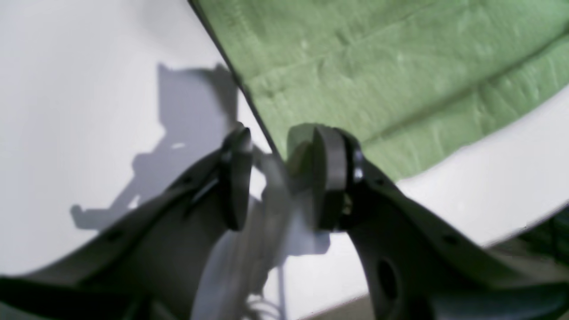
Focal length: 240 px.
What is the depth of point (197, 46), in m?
0.135
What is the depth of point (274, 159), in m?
0.146
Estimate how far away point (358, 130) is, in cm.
14.5
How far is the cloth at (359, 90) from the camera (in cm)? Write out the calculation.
True size ≈ 19.0 cm
Opposite edges: (244, 90), (559, 90)
Size in the image = 559 - 244 = 315 px
Distance from the camera = focal length × true size / size in the image = 240 × 19.0 / 315 = 14.5 cm
